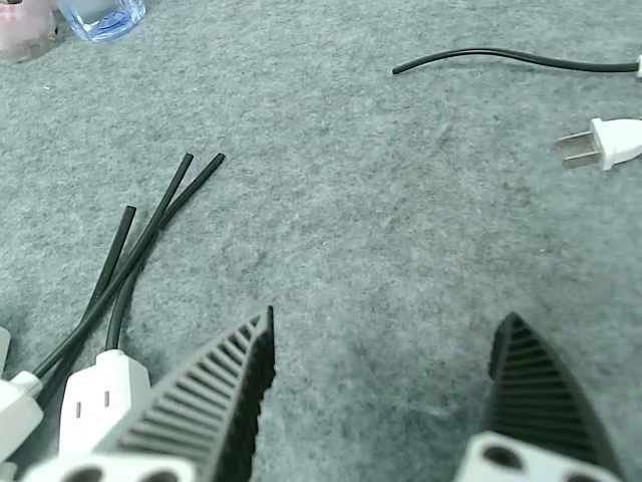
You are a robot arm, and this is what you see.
- In this picture, how far from the camera is the surface at (588,463)?
(a) 215 mm (b) 151 mm (c) 107 mm (d) 75 mm
- d
- what is distance of the surface at (581,381) to the camera
(a) 80 mm (b) 158 mm
- b
- Is the surface at (316,22) further away from the camera than the surface at (434,339)?
(a) Yes (b) No
- a
- how far away is the surface at (97,283) from the camera in this shot
(a) 434 mm (b) 216 mm
- b
- Quick one: depth of the surface at (191,271)?
(a) 105 mm (b) 26 mm (c) 214 mm (d) 52 mm
- c
- What distance is the surface at (354,242) from the camera at?
(a) 373 mm (b) 205 mm
- b
- Between the surface at (581,381) and the surface at (191,271), what's the distance?
(a) 166 mm (b) 324 mm
- a
- So how far is the surface at (354,242) from the surface at (316,22)?
(a) 114 mm (b) 175 mm
- b
